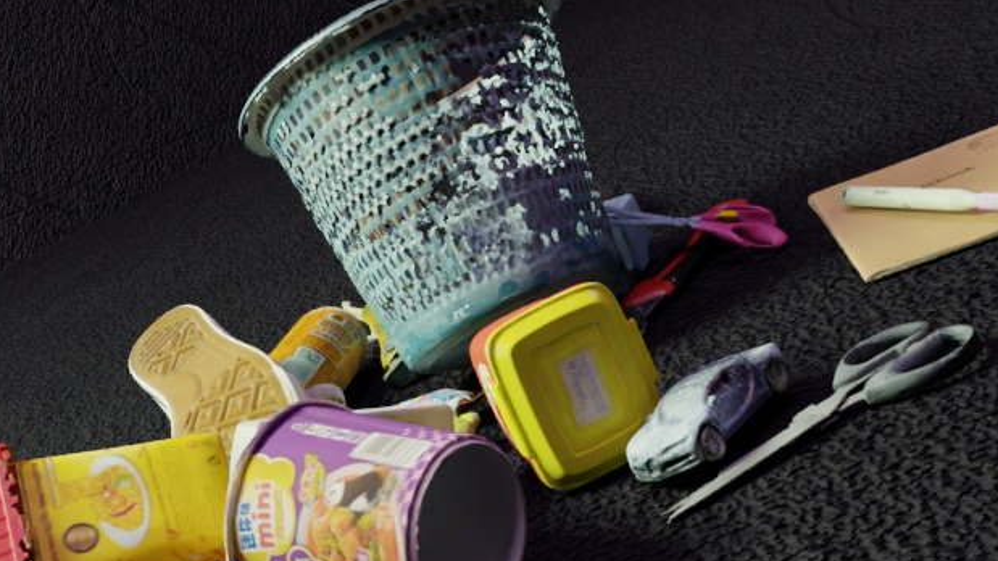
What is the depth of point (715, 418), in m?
0.70
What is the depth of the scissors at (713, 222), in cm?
98.5
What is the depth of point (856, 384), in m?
0.69
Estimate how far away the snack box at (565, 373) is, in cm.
75.9
